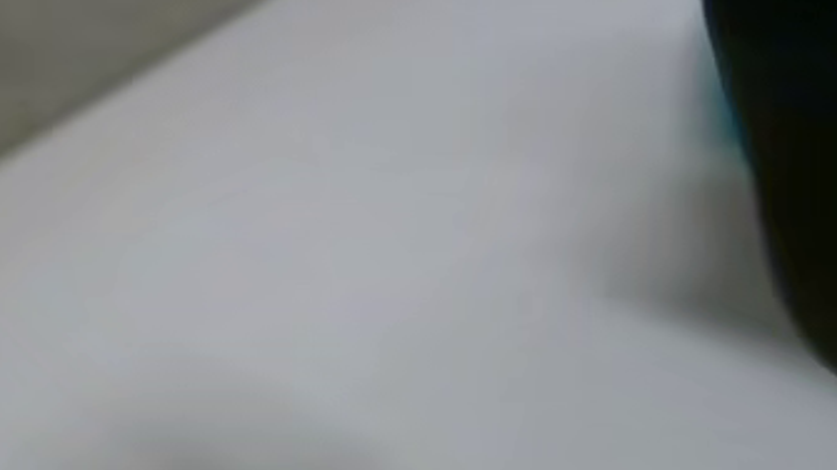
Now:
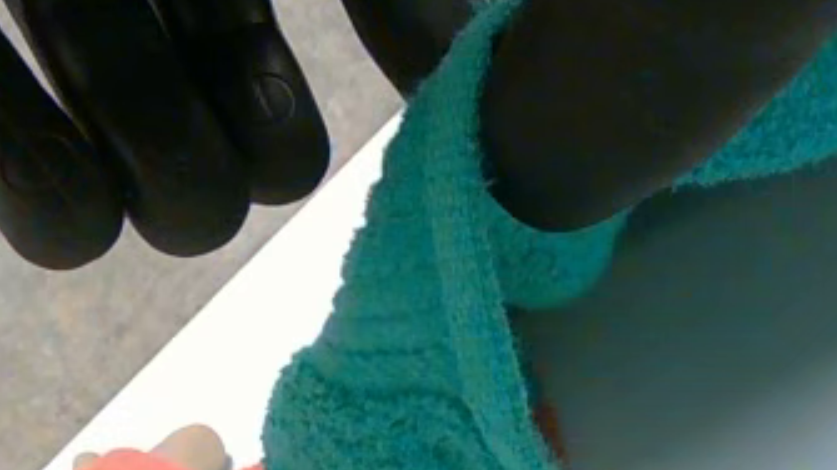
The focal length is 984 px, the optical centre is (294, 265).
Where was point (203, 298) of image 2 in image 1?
out of view
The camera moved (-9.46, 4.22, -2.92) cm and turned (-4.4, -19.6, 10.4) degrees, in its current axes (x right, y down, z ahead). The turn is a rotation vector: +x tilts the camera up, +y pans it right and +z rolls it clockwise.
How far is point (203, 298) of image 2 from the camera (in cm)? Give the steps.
Match in image 1: out of view, so can't triangulate
Depth by eye ~ 65.7 cm
